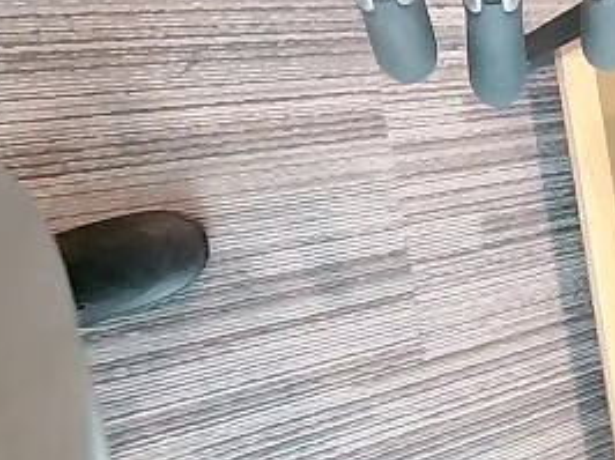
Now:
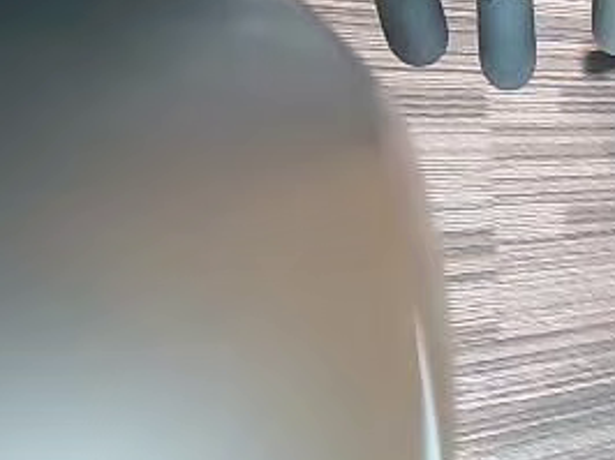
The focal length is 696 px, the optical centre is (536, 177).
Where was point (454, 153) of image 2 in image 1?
[356, 177]
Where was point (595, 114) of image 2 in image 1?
[503, 119]
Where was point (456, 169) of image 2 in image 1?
[360, 193]
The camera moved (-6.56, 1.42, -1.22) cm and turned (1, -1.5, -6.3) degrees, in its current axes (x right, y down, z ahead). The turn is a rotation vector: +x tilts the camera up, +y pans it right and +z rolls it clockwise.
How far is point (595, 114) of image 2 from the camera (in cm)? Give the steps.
Same point in image 1: (503, 119)
Lens distortion: small
Without the rotation = (503, 119) rotated by (-1, 1.5, 6.3) degrees = (527, 129)
Parallax in x = 527 - 595 = -68 px
Pixels from centre = 527 - 536 = -9 px
Depth = (focal length · move right - pixels from centre · move ahead) / parallax = (696 · (-6.56) - (-9) · (-1.22)) / (-68) = (-4565.76 - 10.98) / (-68) = -4576.74 / (-68) = 67.3 cm
